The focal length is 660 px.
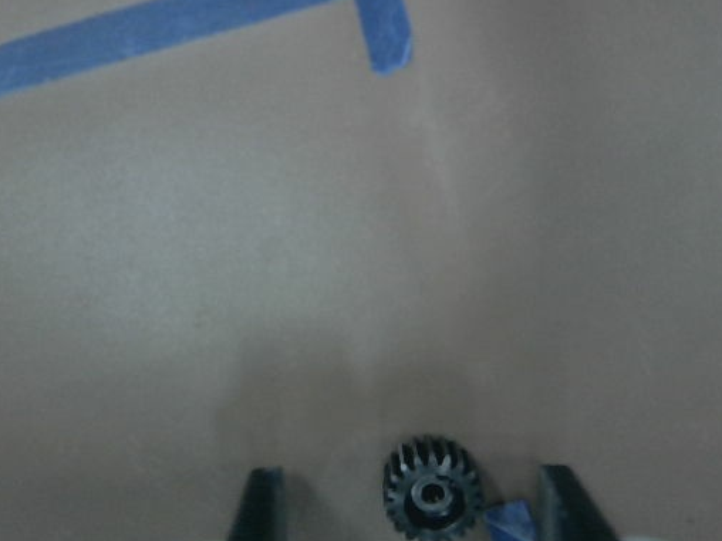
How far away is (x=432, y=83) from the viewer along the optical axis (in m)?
0.140

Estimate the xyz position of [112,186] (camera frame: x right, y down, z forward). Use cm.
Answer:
(-5.4, -1.8, 14.3)

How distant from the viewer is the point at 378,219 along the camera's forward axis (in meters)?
0.145

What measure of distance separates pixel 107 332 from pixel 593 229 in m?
0.111

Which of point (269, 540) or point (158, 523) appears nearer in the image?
point (269, 540)

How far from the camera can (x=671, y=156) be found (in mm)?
144

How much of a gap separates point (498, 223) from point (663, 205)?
0.120ft

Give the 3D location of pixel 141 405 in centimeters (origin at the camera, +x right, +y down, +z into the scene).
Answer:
(-5.1, 3.1, 15.2)

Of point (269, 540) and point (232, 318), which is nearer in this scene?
point (269, 540)

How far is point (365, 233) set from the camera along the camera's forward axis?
0.478 feet

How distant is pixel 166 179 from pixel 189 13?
0.035 metres

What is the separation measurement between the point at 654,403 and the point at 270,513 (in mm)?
91

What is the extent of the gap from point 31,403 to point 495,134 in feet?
0.397

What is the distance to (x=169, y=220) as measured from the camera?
0.145m

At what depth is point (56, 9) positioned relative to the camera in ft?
0.448

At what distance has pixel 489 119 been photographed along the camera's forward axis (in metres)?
0.142

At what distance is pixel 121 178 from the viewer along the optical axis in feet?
0.468

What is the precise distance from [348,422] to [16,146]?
0.095 metres

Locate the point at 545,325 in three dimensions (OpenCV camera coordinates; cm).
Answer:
(4.2, 1.3, 15.0)

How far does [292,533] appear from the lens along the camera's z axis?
0.518 feet
